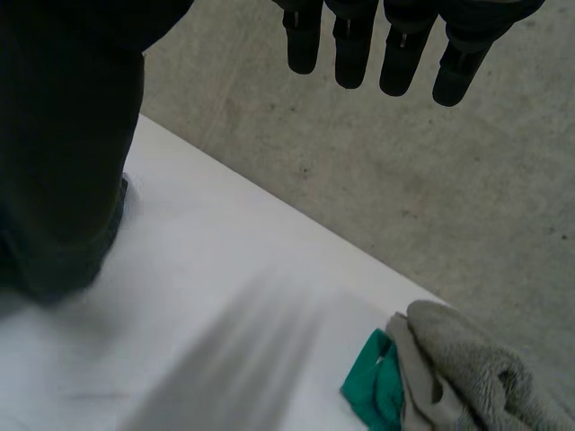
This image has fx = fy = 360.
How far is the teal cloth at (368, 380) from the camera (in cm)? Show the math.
True span ≈ 5.3 cm
Edges: (343, 383), (400, 378)
Span in the image = √((400 − 343)² + (383 − 378)²) = 57 px
Depth = focal length × true span / span in the image = 360 × 5.3 / 57 = 33.5 cm
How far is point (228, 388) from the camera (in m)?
0.29
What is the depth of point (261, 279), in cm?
43.9
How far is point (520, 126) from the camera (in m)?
0.56
